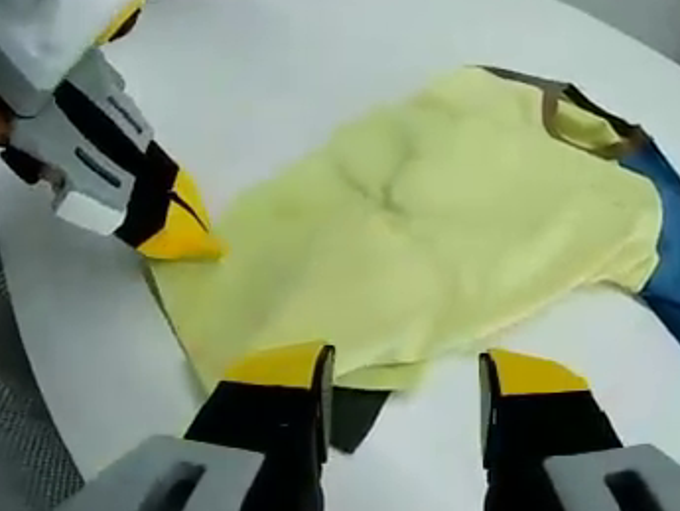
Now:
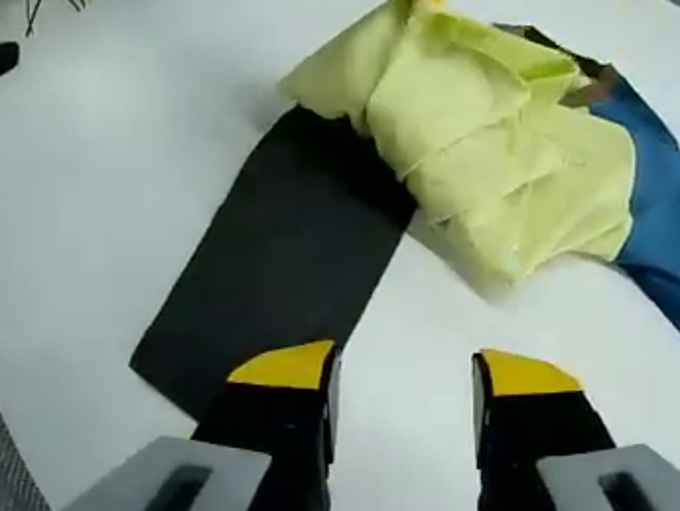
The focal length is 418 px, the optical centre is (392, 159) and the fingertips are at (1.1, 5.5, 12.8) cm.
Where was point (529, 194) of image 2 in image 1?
[563, 228]
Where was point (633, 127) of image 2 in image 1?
[658, 180]
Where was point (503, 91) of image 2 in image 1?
[541, 138]
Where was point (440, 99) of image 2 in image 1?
[482, 138]
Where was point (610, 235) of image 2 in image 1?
[638, 269]
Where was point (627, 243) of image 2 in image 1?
[652, 277]
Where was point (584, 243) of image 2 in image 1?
[616, 274]
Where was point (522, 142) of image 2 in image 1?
[558, 183]
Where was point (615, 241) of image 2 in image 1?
[642, 275]
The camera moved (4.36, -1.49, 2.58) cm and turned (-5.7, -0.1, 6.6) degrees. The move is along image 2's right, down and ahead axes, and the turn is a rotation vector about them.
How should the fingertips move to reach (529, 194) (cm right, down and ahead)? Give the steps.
Same point in image 1: (563, 228)
Lens distortion: too large to triangulate
Depth: about 23.6 cm
Right of the camera: about 8.1 cm
Down from the camera: about 2.0 cm
From the fingertips = (right, down, depth) - fingertips = (8.1, 2.0, 23.6) - (1.1, 5.5, 12.8) = (7.0, -3.5, 10.8) cm
If I closed now, would that point be between the fingertips? no
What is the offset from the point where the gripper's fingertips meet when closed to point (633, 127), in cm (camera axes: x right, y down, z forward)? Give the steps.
Same point in image 1: (658, 180)
Lens distortion: too large to triangulate
Depth: about 30.1 cm
Right of the camera: about 19.8 cm
Down from the camera: about -2.7 cm
From the fingertips = (right, down, depth) - fingertips = (19.8, -2.7, 30.1) - (1.1, 5.5, 12.8) = (18.7, -8.2, 17.3) cm
If I closed now, would that point be between the fingertips? no
